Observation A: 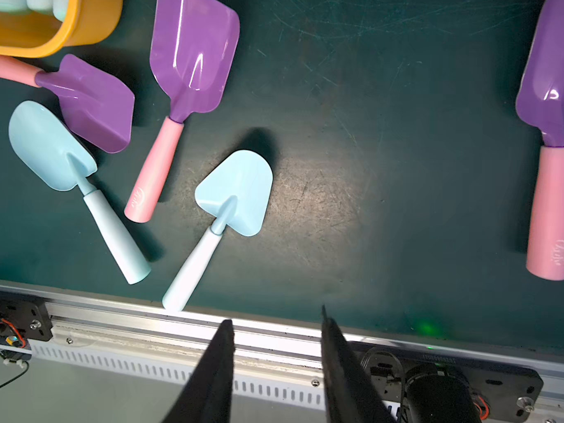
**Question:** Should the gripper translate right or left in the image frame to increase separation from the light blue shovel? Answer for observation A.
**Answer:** Right.

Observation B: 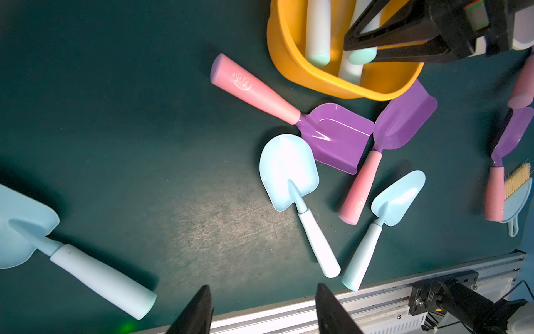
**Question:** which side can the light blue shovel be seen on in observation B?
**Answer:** Right.

